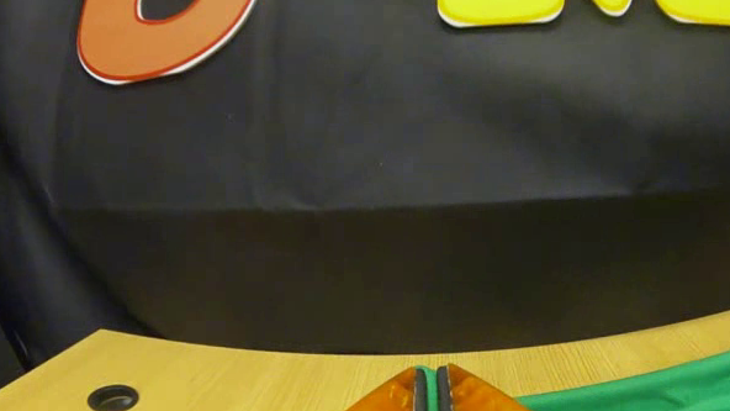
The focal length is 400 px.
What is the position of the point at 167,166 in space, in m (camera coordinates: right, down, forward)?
(-0.194, -0.038, 0.345)

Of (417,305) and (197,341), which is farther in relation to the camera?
(197,341)

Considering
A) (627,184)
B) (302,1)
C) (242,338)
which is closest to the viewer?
(627,184)

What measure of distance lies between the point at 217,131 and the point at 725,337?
1.757 feet

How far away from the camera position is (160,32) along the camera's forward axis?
1.109 ft

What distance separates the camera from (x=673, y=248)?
0.856 ft

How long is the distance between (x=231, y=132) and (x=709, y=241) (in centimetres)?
44.6

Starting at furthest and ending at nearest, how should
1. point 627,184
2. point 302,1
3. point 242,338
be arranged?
point 242,338 → point 302,1 → point 627,184

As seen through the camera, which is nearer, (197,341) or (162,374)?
(162,374)

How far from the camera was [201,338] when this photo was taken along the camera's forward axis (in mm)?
398

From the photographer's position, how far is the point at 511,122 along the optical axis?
27.1 cm

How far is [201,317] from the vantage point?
385 mm

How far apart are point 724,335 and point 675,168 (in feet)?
0.700

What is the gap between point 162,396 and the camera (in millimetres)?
293

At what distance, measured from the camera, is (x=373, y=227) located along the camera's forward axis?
309 millimetres

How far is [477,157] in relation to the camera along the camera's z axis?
280 millimetres

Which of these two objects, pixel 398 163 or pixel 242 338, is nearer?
pixel 398 163

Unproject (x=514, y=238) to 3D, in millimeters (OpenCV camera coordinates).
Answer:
(116, 31, 288)

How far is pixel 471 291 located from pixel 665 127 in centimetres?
22.4

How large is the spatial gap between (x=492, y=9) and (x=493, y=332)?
31.8cm

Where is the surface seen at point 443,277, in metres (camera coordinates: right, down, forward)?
(0.063, 0.068, 0.312)

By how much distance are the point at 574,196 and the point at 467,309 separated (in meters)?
0.141

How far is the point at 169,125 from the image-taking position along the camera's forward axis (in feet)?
1.113
